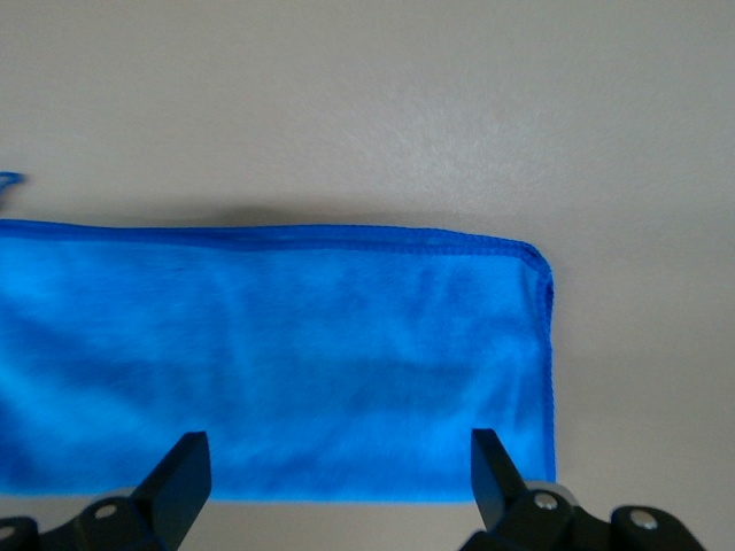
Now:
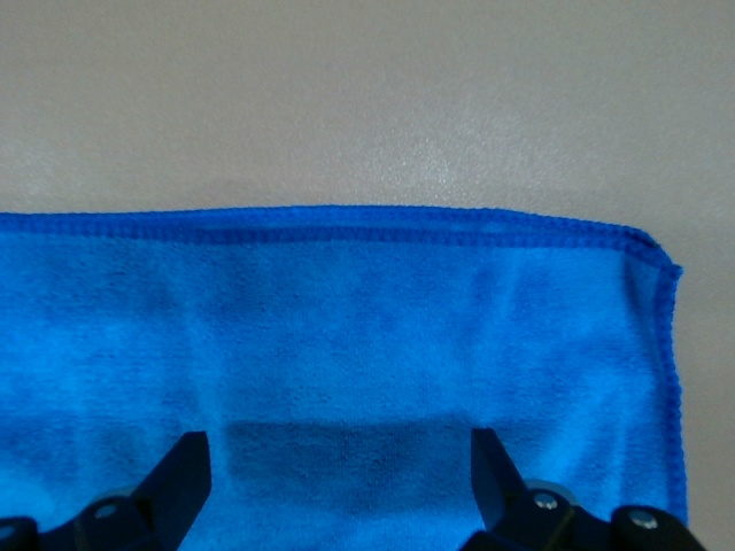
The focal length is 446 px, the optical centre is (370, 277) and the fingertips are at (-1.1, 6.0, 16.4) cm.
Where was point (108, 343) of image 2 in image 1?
[174, 315]
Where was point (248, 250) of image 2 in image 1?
[268, 255]
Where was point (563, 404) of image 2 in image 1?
[477, 359]
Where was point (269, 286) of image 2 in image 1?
[282, 278]
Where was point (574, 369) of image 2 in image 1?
[485, 336]
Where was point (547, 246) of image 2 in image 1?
[469, 254]
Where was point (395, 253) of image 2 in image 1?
[366, 258]
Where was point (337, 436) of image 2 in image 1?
[327, 378]
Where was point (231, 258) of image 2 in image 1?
[257, 260]
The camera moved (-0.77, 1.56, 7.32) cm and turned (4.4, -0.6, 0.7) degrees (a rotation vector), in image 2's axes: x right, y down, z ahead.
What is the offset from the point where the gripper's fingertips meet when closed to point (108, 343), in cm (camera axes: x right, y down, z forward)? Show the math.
In image 1: (174, 315)
Lens distortion: small
Corrected for the turn = (174, 315) rotated by (-4.4, 0.6, -0.7) degrees = (178, 352)
Disparity in x = 178 − 108 = 70 px
Pixels from centre = 178 − 370 = -192 px
Depth = (focal length × move right − pixels from centre × move ahead) ÷ disparity = (446 × (-0.77) − (-192) × 7.32) ÷ 70 = (-343.42 − (-1405.44)) ÷ 70 = 1062.02 ÷ 70 = 15.2 cm
Right of the camera = (x − centre x) × depth ÷ focal length = (108 − 370) × 15.2 ÷ 446 = -8.9 cm
Down from the camera = (y − centre y) × depth ÷ focal length = (343 − 277) × 15.2 ÷ 446 = 2.2 cm
Offset = (right, down, depth) − fingertips = (-8.9, 2.2, 15.2) − (-1.1, 6.0, 16.4) = (-7.8, -3.8, -1.2) cm
Between the fingers? no
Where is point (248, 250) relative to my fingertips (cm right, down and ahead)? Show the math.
In image 1: (268, 255)
Lens distortion: small
Corrected for the turn = (268, 255) rotated by (-4.4, 0.6, -0.7) degrees = (273, 290)
Disparity in y = 290 − 250 = 40 px
Pixels from centre = 290 − 277 = 13 px
Depth = (focal length × move down − pixels from centre × move ahead) ÷ disparity = (446 × 1.56 − 13 × 7.32) ÷ 40 = (695.76 − 95.16) ÷ 40 = 600.6 ÷ 40 = 15.0 cm
Right of the camera = (x − centre x) × depth ÷ focal length = (248 − 370) × 15.0 ÷ 446 = -4.1 cm
Down from the camera = (y − centre y) × depth ÷ focal length = (250 − 277) × 15.0 ÷ 446 = -0.9 cm
Offset = (right, down, depth) − fingertips = (-4.1, -0.9, 15.0) − (-1.1, 6.0, 16.4) = (-3.0, -6.9, -1.4) cm
Between the fingers? no
